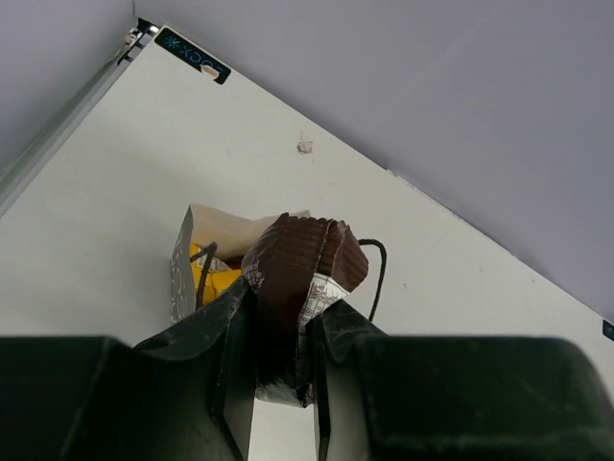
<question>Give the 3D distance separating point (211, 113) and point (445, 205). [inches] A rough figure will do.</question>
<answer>About 17in, straight-line.</answer>
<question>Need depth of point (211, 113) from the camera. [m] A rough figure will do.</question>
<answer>Looks like 0.54m.</answer>
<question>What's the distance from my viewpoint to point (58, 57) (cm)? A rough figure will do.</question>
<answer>About 43cm.</answer>
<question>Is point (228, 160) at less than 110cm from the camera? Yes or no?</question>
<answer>Yes</answer>
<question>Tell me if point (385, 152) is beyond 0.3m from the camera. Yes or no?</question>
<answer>Yes</answer>
